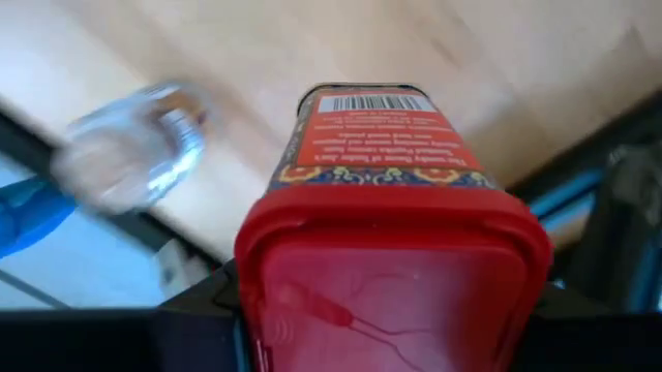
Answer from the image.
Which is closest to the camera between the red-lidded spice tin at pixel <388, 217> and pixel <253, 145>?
The red-lidded spice tin at pixel <388, 217>.

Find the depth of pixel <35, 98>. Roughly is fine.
17 cm.

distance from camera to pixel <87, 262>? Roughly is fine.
23 cm.

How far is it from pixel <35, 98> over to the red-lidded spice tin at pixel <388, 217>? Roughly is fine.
21 cm.

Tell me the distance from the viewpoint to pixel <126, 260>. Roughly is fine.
23 cm.

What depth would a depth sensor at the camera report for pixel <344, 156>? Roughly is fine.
6 cm.

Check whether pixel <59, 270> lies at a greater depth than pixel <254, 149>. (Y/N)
Y.

